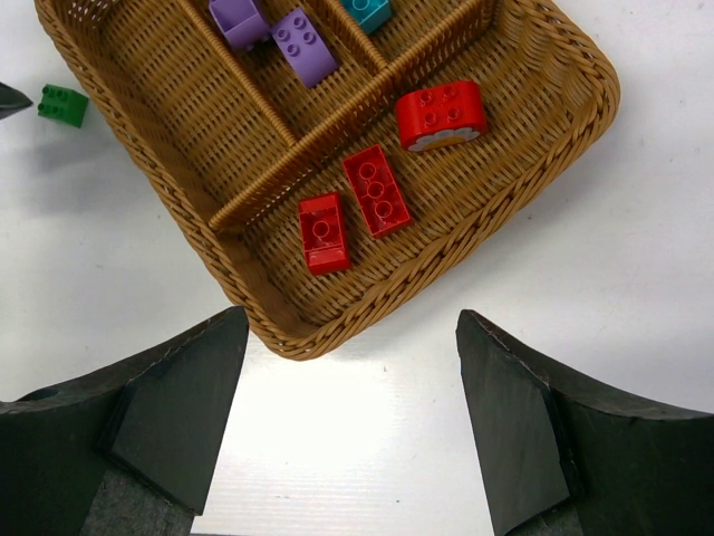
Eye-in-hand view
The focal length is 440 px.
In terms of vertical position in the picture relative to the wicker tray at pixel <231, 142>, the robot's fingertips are further down.
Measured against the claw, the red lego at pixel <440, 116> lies right.
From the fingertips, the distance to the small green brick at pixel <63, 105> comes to 15.9 inches.
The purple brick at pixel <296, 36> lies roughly 11.3 inches from the fingertips.
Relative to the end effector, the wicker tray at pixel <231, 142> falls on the left.
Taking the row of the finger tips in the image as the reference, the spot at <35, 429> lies below it.
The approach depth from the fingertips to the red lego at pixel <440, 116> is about 7.7 inches.
